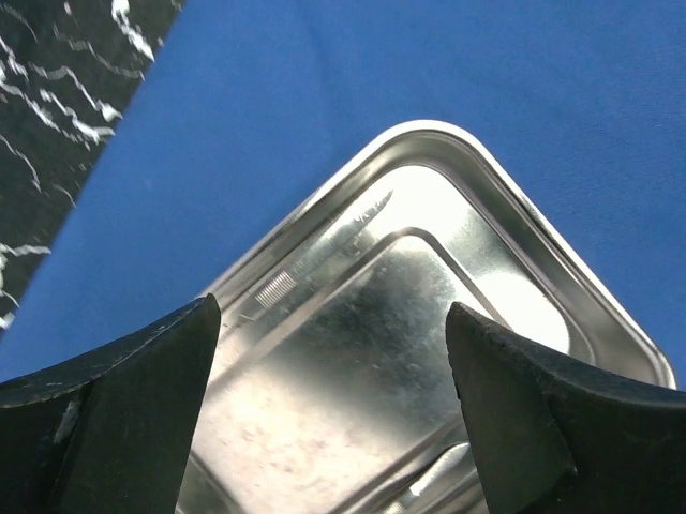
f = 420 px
Q1. Depth estimate for point (533, 450), please. Round it.
A1. The camera is 0.08 m from point (533, 450).

Q2. is point (123, 367) behind point (371, 19) depth-wise
A2. Nope.

Q3. Guess how far point (630, 134) is from the lens. Round it.
A3. That's 0.19 m.

Q4. Point (585, 487) or point (157, 341), farther from camera?
A4. It would be point (157, 341).

Q5. Estimate depth: point (134, 166). Round it.
A5. It's about 0.22 m away.

Q6. I want to know how far point (134, 166) is from point (585, 487). Round it.
A6. They're about 0.23 m apart.

Q7. Checking: how far is point (157, 341) from point (630, 134)? Round it.
A7. Approximately 0.21 m.

